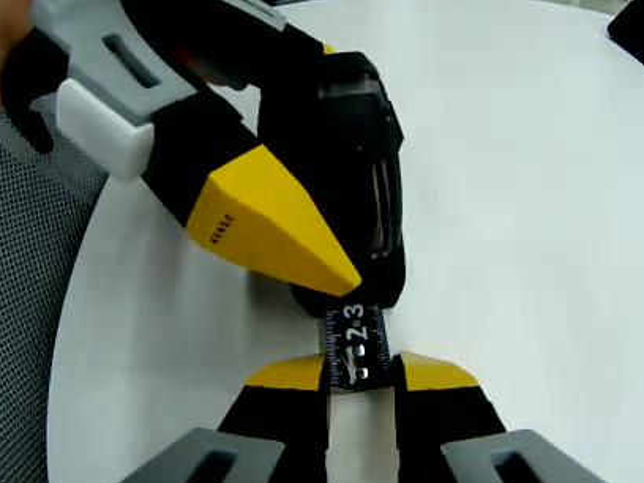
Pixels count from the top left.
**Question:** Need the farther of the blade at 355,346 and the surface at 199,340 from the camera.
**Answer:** the surface at 199,340

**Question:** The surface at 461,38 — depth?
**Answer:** roughly 26 cm

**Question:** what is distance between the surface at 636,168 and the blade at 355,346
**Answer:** roughly 22 cm

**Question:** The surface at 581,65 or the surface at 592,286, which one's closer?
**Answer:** the surface at 592,286

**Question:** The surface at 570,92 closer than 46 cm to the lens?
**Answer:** yes

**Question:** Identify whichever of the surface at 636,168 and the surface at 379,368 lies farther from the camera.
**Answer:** the surface at 636,168

